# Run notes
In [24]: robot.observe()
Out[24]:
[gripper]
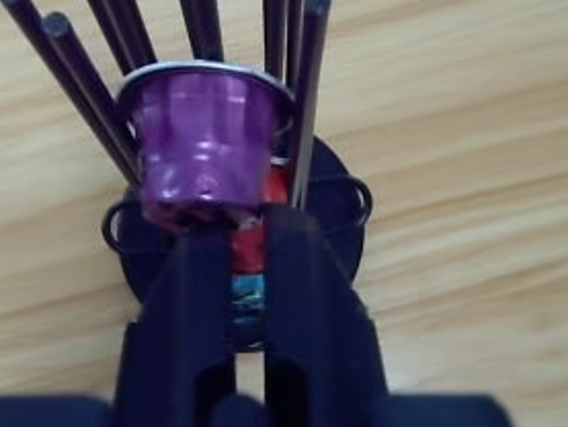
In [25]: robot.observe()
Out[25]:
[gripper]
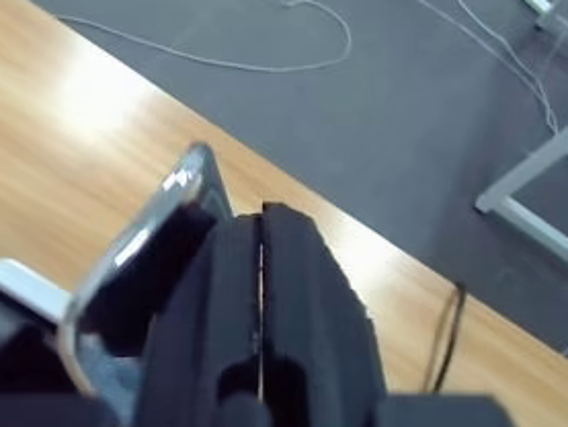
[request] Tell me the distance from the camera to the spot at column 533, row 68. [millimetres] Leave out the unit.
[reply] 2512
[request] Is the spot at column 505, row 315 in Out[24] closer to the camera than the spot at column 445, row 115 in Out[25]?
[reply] Yes
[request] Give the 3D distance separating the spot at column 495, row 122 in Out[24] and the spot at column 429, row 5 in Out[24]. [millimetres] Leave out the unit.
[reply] 68
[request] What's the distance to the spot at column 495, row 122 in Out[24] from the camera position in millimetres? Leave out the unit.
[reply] 298
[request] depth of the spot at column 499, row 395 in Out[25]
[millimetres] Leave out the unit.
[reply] 549
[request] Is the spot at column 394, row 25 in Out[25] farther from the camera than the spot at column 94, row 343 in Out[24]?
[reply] Yes
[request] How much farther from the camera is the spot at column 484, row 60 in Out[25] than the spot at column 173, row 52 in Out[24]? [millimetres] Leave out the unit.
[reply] 2090
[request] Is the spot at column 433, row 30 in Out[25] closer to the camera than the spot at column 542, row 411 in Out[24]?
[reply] No
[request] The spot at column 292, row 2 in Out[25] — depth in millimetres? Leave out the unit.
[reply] 2068
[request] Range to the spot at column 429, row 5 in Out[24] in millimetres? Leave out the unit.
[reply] 315
